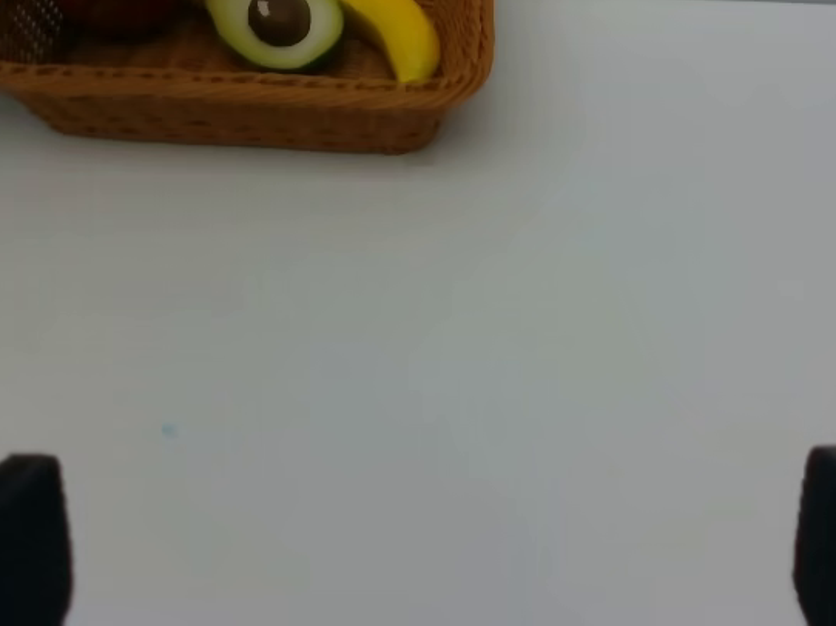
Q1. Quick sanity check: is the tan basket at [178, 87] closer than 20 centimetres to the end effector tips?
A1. no

